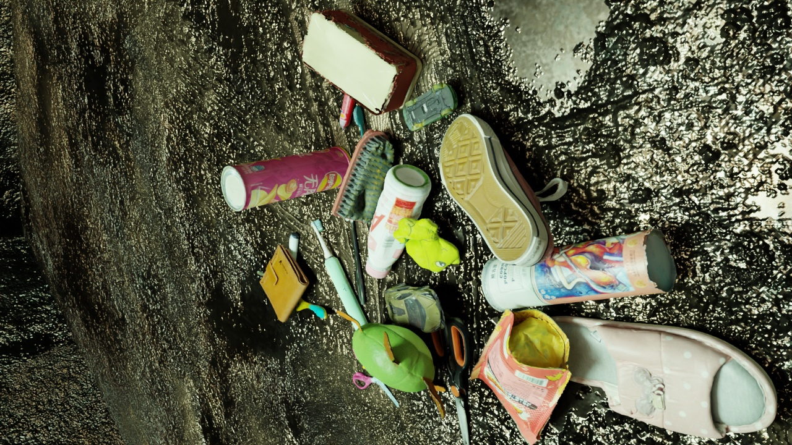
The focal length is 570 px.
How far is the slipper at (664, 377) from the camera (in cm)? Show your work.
Edges: (569, 358), (776, 400)
Physical size across the line of sight ≈ 24.0 cm
Size in the image = √((776 - 569)² + (400 - 358)²) = 211 px
Depth = focal length · physical size / size in the image = 570 · 24.0 / 211 = 64.8 cm
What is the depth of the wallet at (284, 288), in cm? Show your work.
Edges: (279, 244), (284, 322)
Physical size across the line of sight ≈ 15.6 cm
Size in the image = √((284 - 279)² + (322 - 244)²) = 78 px
Depth = focal length · physical size / size in the image = 570 · 15.6 / 78 = 114.0 cm
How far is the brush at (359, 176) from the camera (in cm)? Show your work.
Edges: (382, 132), (349, 220)
Physical size across the line of sight ≈ 14.6 cm
Size in the image = √((382 - 349)² + (220 - 132)²) = 94 px
Depth = focal length · physical size / size in the image = 570 · 14.6 / 94 = 88.5 cm
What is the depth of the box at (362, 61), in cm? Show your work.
Edges: (308, 26), (410, 95)
Physical size across the line of sight ≈ 17.8 cm
Size in the image = √((410 - 308)² + (95 - 26)²) = 123 px
Depth = focal length · physical size / size in the image = 570 · 17.8 / 123 = 82.5 cm
